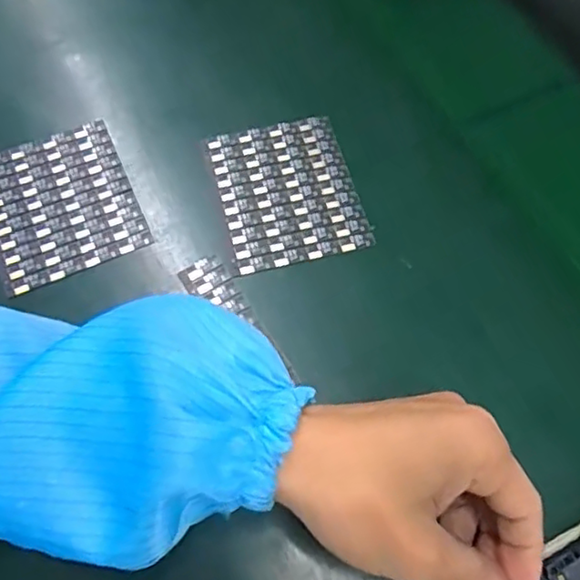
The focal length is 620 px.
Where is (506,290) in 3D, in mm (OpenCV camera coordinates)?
(120, 0, 344)

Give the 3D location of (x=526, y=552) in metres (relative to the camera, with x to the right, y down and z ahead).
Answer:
(0.093, 0.103, 0.252)

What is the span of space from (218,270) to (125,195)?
0.08 metres

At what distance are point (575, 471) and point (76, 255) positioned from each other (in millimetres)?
284

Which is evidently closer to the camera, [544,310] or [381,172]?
[544,310]

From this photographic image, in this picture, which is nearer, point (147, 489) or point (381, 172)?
point (147, 489)

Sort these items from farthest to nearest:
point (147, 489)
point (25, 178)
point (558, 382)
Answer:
point (25, 178), point (558, 382), point (147, 489)

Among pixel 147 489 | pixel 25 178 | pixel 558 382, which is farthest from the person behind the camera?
pixel 25 178

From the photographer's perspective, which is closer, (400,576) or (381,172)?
(400,576)

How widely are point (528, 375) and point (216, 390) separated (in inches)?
6.93

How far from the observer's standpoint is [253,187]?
1.209 ft

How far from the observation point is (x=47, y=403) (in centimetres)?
23.3

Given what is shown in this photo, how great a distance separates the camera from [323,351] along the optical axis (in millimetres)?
330

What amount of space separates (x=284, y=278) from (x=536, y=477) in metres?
0.16

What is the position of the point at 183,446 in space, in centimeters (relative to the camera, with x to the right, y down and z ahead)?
(-3.6, 5.3, 21.6)

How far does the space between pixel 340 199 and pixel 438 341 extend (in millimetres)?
102

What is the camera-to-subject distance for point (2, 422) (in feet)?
0.76

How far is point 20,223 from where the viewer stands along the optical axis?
356mm

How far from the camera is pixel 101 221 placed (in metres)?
0.36

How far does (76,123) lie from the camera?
1.253 feet

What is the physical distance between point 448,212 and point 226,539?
0.22m

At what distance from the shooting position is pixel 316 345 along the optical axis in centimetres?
33.1

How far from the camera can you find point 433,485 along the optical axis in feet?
0.77
